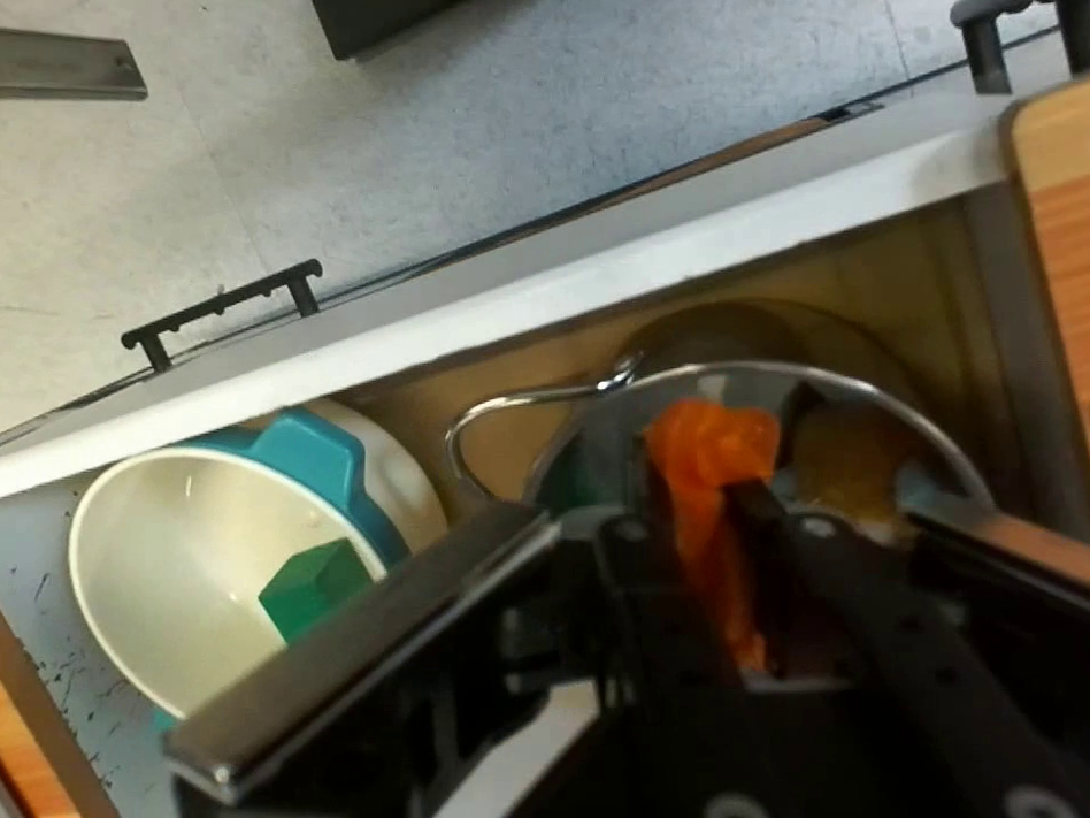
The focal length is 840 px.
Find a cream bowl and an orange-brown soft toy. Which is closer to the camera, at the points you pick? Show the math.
Cream bowl: pixel (159, 566), depth ~ 32.8 cm
Orange-brown soft toy: pixel (713, 444), depth ~ 15.2 cm
Depths: 15.2 < 32.8
Closer to the camera: orange-brown soft toy
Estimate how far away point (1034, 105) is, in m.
0.150
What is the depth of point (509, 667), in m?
0.118
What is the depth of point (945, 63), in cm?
65.2
